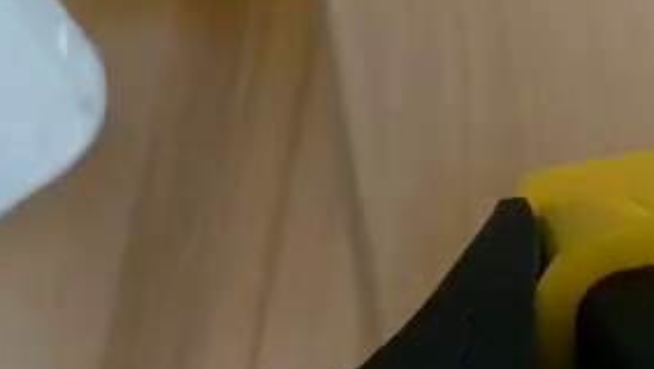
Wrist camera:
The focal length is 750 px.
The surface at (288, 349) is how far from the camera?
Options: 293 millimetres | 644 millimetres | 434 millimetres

293 millimetres

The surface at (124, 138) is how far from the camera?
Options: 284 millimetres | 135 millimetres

284 millimetres

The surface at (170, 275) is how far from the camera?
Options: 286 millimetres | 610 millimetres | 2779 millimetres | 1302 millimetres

286 millimetres

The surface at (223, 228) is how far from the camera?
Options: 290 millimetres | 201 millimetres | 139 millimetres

290 millimetres

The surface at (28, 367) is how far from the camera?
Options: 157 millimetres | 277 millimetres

277 millimetres

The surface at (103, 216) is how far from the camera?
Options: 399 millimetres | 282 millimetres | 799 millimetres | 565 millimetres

282 millimetres

